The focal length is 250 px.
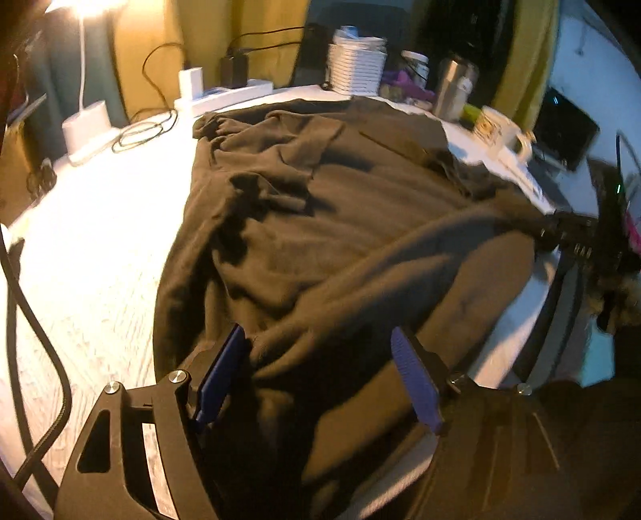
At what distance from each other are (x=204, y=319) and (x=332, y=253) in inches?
3.80

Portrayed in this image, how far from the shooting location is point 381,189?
0.222 metres

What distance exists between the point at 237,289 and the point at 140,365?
0.082 metres

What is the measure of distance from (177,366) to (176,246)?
76 mm

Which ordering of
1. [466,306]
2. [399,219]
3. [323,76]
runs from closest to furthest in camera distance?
[466,306]
[399,219]
[323,76]

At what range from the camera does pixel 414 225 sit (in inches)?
7.96

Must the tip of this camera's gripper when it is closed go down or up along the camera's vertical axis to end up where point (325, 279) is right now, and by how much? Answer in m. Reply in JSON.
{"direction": "up", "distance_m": 0.025}

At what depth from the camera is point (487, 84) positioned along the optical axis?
22.78 inches

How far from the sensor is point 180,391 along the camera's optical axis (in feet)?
0.209

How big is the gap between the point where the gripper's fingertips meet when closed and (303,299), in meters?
0.020

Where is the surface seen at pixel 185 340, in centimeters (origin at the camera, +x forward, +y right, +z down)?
(12.1, -7.7, 4.4)

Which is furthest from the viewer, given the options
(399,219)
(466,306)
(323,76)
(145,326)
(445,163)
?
(323,76)

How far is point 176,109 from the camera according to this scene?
320 mm

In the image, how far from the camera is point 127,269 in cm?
14.6

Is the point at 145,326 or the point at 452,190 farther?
the point at 452,190

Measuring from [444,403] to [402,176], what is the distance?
0.239 meters

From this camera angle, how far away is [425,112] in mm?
445

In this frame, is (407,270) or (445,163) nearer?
(407,270)

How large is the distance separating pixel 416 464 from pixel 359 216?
0.609ft

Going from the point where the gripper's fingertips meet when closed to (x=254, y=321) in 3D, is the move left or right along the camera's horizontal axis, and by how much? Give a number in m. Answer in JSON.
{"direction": "left", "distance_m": 0.037}

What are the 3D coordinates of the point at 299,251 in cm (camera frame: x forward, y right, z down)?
(17.0, -1.4, -0.8)

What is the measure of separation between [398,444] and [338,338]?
0.072m

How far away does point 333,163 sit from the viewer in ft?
0.773

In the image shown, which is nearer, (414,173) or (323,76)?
(414,173)

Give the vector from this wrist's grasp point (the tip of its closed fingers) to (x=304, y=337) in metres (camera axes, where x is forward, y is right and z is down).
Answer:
(-0.009, -0.008, 0.003)

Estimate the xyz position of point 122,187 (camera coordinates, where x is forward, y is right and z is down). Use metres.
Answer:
(0.197, -0.218, -0.085)

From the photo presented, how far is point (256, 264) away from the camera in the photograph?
15.6 centimetres
